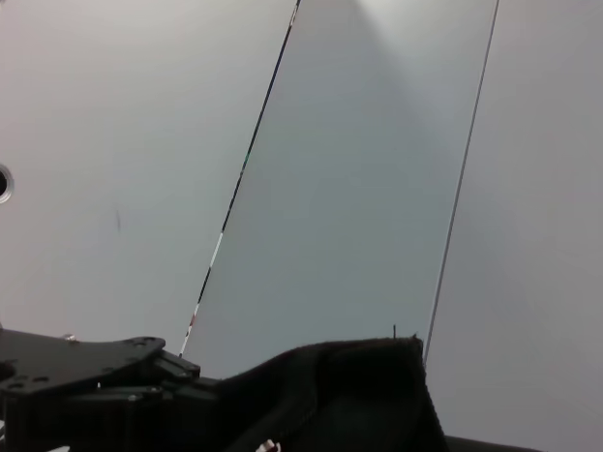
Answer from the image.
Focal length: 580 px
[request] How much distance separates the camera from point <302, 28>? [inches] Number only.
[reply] 40.3
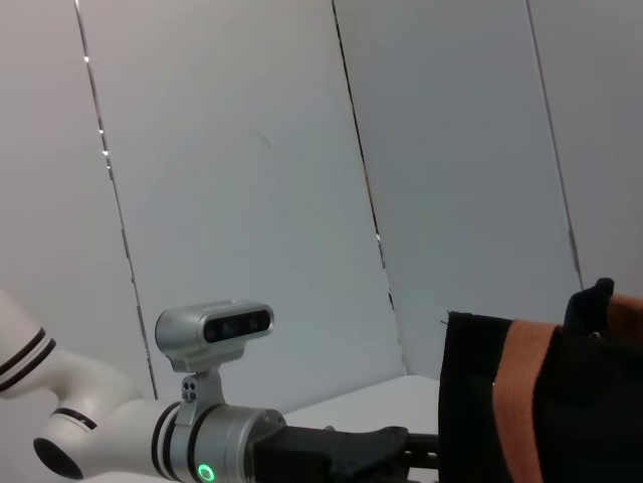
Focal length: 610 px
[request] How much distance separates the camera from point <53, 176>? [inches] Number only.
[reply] 33.9
